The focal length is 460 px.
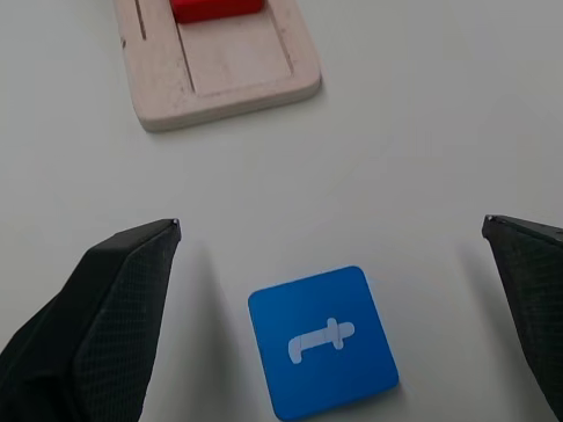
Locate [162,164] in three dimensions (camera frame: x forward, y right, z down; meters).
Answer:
(0.134, -0.034, -0.014)

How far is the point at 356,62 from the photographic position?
15.2cm

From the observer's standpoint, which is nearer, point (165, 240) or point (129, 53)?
point (165, 240)

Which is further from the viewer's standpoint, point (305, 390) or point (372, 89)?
point (372, 89)

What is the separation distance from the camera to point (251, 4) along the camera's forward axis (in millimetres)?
148

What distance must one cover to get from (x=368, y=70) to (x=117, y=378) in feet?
0.398

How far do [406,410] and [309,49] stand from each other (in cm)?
10.7

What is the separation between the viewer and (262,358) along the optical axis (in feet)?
0.340

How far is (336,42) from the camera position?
155 mm

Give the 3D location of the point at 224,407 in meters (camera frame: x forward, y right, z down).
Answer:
(0.109, -0.013, 0.046)

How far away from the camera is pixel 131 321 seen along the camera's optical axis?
74 millimetres

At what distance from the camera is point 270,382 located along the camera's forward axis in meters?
0.102

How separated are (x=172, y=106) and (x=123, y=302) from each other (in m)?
0.076

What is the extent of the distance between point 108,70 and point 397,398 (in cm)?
12.7

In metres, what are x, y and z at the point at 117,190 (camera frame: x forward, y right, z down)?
(0.130, -0.046, -0.006)

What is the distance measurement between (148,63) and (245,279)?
72 millimetres

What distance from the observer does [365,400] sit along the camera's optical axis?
0.111 m

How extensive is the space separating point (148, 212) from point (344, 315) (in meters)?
0.060

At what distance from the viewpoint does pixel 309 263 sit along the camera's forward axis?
12.4cm

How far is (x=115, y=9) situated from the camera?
155 millimetres
